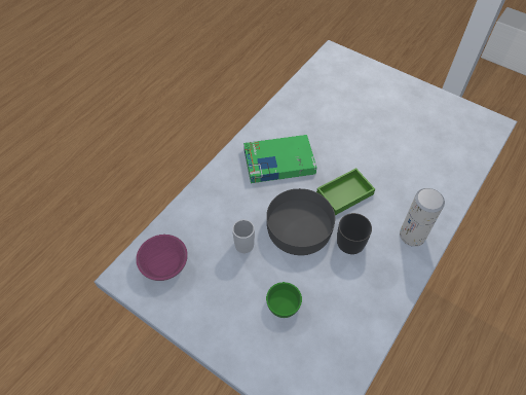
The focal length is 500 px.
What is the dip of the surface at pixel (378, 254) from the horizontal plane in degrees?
0°.
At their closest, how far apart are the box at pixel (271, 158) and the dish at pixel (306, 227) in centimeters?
6 centimeters.
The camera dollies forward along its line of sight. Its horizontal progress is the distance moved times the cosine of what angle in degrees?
56°.
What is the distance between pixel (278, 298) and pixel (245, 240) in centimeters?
13 centimeters.
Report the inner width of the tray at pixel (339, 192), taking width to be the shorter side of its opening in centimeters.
6 centimeters.
